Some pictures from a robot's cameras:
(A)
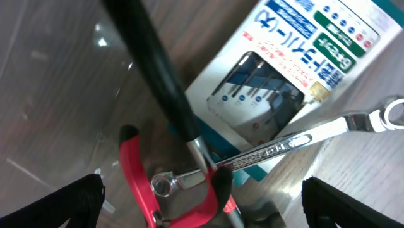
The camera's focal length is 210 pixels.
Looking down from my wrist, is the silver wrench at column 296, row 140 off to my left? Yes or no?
no
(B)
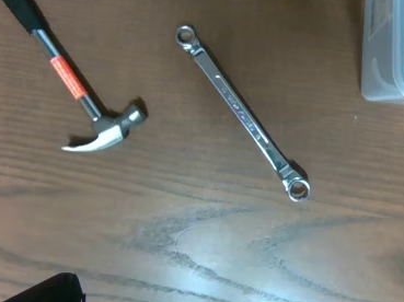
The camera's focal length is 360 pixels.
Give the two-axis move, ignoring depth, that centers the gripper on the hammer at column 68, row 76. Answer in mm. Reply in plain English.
Approximately 144mm to the left and 17mm up.
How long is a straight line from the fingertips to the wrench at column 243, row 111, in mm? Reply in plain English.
About 204mm straight-line.
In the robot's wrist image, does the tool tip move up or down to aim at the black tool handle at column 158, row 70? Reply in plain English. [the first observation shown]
Nudge it up.
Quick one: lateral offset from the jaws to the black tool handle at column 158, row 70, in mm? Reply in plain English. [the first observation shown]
For the black tool handle at column 158, row 70: 21mm to the left.
